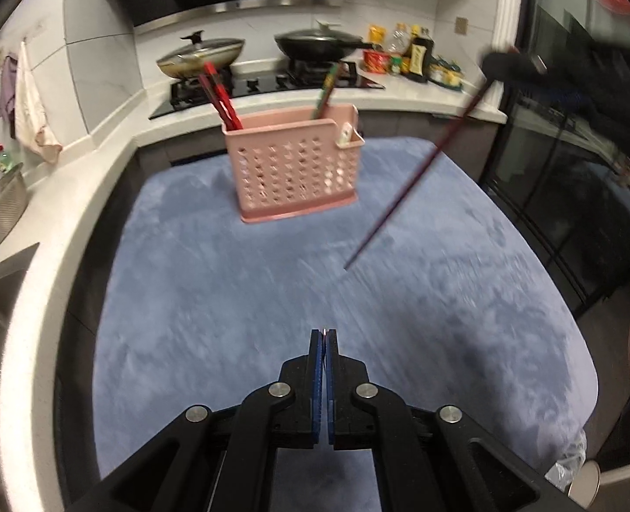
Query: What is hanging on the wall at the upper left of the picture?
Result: Cloths are hanging there, including a cream-coloured one.
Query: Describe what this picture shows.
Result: A robot gripper points over a mottled blue surface in a kitchen, with a pink basket, a dark stick held by another black arm, and a counter with cookware behind.
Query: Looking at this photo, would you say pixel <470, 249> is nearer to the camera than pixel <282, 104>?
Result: yes
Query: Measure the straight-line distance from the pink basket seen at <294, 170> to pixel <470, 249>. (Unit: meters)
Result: approx 0.283 meters
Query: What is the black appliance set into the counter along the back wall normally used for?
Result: It is normally used for cooking food in pots and pans.
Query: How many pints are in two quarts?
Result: Four pints
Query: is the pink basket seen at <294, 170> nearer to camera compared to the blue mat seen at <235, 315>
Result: no
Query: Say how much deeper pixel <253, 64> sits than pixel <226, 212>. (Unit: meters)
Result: Pixel <253, 64> sits 0.537 meters further back.
